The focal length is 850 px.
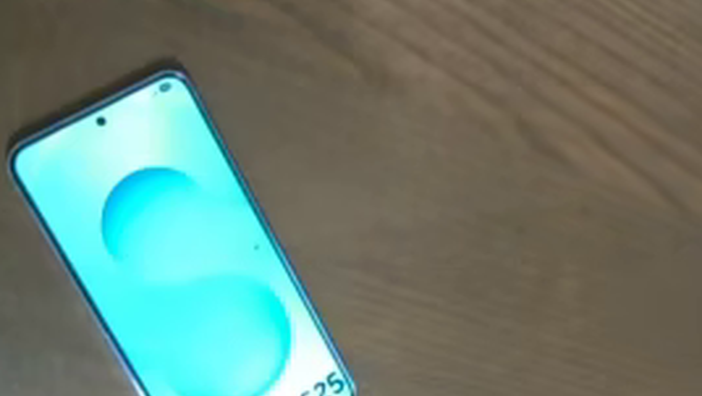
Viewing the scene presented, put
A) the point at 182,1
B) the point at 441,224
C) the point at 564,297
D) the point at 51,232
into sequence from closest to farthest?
the point at 51,232
the point at 182,1
the point at 441,224
the point at 564,297

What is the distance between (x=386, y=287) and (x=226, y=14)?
4.94 inches

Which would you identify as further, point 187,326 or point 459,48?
point 459,48

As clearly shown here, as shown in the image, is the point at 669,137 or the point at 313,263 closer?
the point at 313,263

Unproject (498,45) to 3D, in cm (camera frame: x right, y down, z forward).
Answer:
(6.6, -6.8, 38.4)

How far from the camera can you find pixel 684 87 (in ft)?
1.436

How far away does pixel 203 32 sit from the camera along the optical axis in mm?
321

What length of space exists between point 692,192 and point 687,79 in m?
0.058

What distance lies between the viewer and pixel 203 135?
0.308m

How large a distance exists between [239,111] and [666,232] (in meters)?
0.230

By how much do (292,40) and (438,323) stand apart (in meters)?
0.132

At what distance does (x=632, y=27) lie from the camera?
423mm

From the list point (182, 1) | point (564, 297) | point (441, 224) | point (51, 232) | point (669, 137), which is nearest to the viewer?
point (51, 232)

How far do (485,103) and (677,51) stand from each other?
127mm

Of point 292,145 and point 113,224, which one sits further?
point 292,145

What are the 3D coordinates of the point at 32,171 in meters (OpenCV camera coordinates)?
(-0.106, -0.009, 0.284)

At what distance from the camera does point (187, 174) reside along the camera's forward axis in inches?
12.01

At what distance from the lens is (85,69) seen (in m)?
0.300

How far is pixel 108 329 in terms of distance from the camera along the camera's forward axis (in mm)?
293

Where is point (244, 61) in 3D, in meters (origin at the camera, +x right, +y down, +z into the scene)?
(-0.041, -0.052, 0.328)

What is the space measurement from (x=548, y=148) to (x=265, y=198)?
0.142 meters

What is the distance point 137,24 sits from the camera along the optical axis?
1.017ft

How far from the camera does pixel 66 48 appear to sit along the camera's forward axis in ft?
0.977
